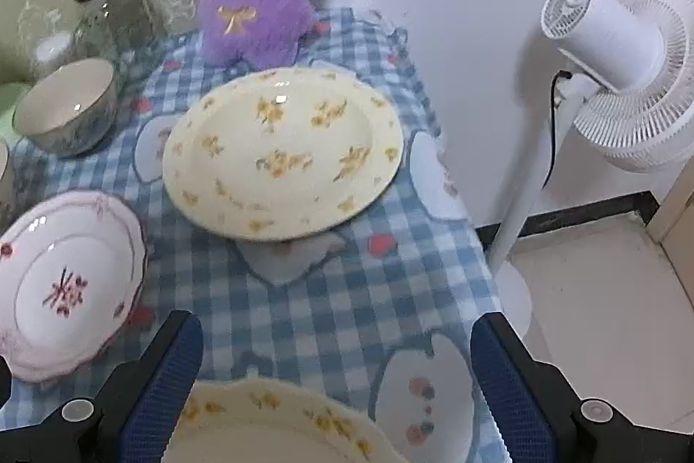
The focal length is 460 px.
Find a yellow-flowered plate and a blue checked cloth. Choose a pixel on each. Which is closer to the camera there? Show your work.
Yellow-flowered plate: at (284, 152), depth ≈ 41.0 cm
Blue checked cloth: at (324, 332), depth ≈ 30.5 cm
Comparison: 30.5 < 41.0
Closer to the camera: blue checked cloth
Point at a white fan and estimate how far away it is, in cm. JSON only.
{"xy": [652, 92], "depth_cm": 46.6}
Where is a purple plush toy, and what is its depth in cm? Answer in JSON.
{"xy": [255, 9], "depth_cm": 44.3}
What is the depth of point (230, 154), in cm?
40.5
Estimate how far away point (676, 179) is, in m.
1.01
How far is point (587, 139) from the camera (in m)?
0.57
